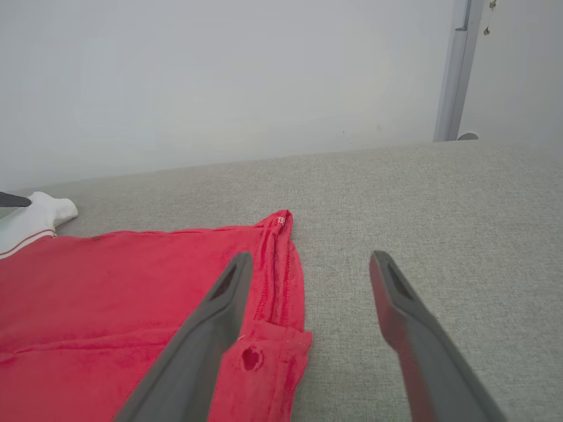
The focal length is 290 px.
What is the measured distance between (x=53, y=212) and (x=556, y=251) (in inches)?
19.93

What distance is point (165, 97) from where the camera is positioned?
21.21 inches

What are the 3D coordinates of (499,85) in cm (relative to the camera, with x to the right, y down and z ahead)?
(39.3, -22.6, 48.7)

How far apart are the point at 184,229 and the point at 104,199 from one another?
165 mm

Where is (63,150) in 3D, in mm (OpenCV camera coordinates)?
(-450, -126, 628)

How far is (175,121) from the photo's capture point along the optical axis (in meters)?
0.567

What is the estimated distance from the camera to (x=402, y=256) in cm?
23.2

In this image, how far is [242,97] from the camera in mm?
526

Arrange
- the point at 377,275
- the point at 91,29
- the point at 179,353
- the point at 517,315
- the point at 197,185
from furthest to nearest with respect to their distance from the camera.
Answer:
1. the point at 91,29
2. the point at 197,185
3. the point at 517,315
4. the point at 377,275
5. the point at 179,353

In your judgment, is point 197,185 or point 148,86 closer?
point 197,185

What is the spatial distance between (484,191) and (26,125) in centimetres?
78.8

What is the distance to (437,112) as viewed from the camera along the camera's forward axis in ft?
1.686

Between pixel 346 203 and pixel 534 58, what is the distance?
1.551ft

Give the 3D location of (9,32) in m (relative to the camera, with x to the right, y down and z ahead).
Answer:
(-0.440, -0.289, 0.479)

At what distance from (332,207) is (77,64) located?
0.515 metres

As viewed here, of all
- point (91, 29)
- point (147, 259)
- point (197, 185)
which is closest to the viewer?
point (147, 259)

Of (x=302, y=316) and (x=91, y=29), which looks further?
(x=91, y=29)

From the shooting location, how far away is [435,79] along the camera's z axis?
47.6cm

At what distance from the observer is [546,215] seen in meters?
0.241

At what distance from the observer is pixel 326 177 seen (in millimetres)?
339

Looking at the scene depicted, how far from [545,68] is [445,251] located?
49.0 centimetres

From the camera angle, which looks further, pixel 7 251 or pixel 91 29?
pixel 91 29

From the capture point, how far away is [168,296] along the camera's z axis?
24.2 cm
